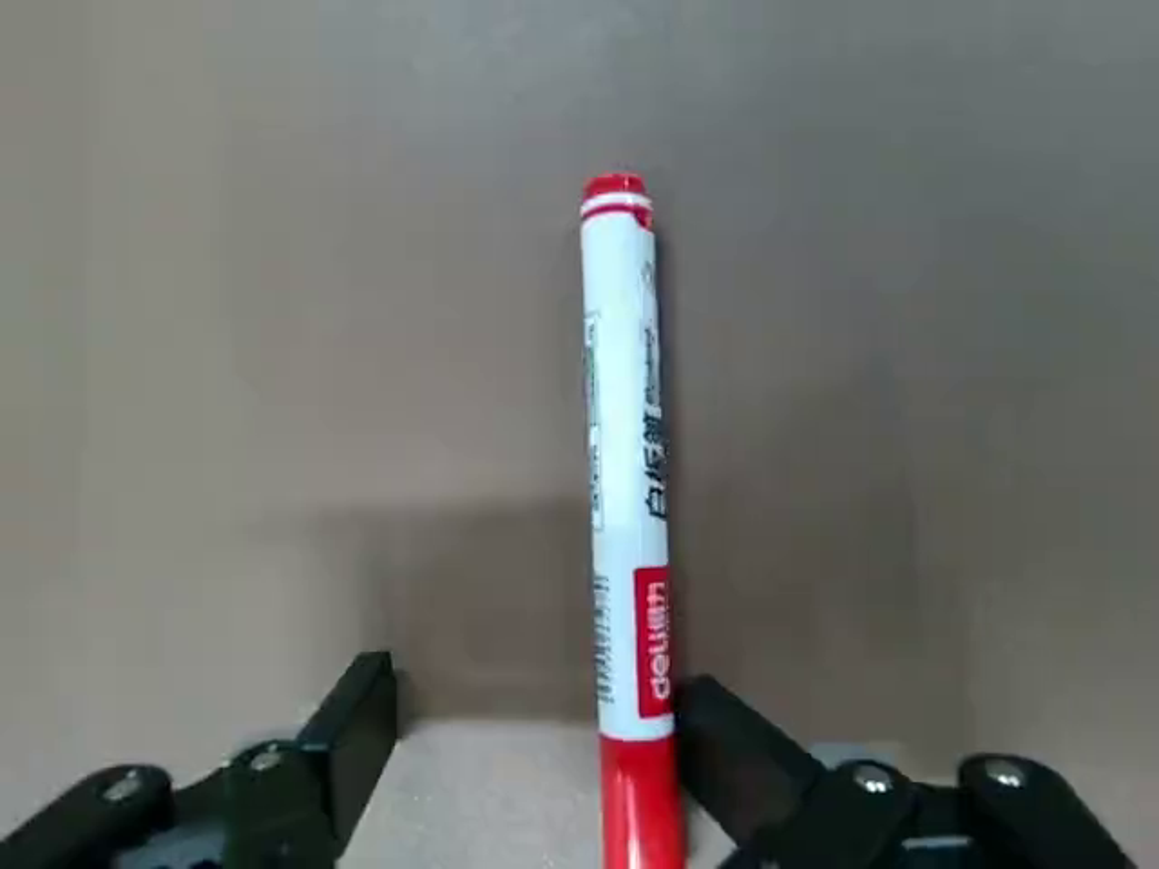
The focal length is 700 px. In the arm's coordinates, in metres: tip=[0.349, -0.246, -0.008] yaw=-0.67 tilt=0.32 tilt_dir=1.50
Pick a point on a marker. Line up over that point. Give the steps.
Marker: pixel (622, 335)
Spot straight below the gripper: (543, 683)
Gap right in the image ≈ 0.021 m
Gap up in the image ≈ 0.072 m
Image right, in the arm's axes = (cos(yaw), sin(yaw)) = (cos(-0.67), sin(-0.67)) = (0.784, -0.621)
Image up, in the arm's axes = (-sin(yaw), cos(yaw)) = (0.621, 0.784)
Move = gap right × image right + gap up × image up = 0.021 × (0.784, -0.621) + 0.072 × (0.621, 0.784) = (0.061, 0.043) m
Goal = tip + move = (0.349, -0.246) + (0.061, 0.043) = (0.410, -0.203) m
Length of the move = √(0.061² + 0.043²) = 0.075 m
Already lined up (within 0.02 m)? 0.075 ≥ 0.02, so no
